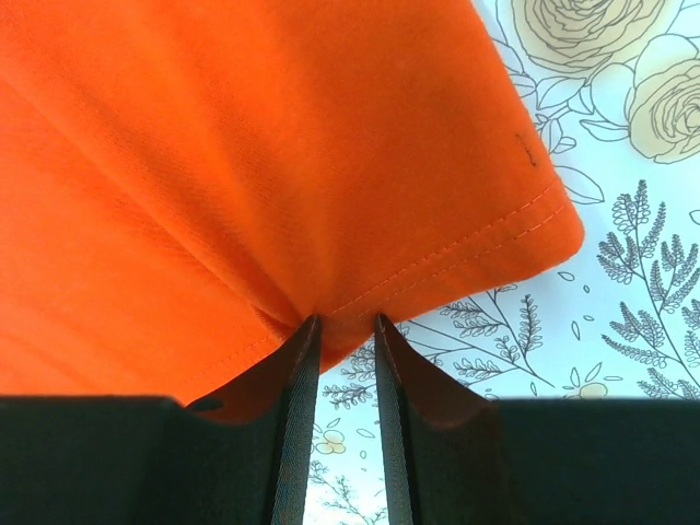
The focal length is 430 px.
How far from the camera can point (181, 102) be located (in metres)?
0.12

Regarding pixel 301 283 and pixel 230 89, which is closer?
pixel 230 89

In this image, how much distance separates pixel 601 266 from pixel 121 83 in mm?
151

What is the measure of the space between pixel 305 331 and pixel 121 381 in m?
0.10

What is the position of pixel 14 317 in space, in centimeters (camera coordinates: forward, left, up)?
(16.5, 13.1, -2.0)

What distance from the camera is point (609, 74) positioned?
10.7 centimetres

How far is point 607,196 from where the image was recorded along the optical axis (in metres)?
0.12

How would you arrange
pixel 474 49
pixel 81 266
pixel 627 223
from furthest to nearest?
pixel 81 266
pixel 627 223
pixel 474 49

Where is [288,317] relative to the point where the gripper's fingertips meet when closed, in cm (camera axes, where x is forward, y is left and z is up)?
(0.3, 2.1, 0.1)

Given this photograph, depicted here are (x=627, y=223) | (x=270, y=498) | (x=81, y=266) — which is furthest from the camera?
(x=81, y=266)

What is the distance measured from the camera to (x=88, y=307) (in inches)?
6.35

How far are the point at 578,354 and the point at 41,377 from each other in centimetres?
21.8

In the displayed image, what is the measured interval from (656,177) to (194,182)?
0.436ft

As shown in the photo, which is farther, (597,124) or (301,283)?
(301,283)

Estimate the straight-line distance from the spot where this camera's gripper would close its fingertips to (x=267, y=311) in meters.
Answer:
0.03

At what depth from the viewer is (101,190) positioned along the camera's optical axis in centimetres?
13.5

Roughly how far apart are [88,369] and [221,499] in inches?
6.27

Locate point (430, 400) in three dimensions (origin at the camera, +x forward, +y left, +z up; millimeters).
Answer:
(76, -14, -24)

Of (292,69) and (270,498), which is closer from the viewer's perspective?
(270,498)

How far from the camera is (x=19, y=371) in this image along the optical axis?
7.13 inches

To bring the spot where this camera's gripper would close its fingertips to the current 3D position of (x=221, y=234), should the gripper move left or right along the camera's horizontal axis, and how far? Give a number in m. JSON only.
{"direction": "left", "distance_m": 0.039}

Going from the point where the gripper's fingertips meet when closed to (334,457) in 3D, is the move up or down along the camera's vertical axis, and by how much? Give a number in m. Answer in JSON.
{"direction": "down", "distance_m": 0.069}

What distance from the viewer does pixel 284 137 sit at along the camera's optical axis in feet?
0.39

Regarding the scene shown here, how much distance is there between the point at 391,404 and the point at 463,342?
74 mm

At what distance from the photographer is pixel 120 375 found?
179 mm

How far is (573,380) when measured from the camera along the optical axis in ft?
0.53

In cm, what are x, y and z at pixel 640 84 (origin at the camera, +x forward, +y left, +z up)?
(10.8, -7.4, 4.7)
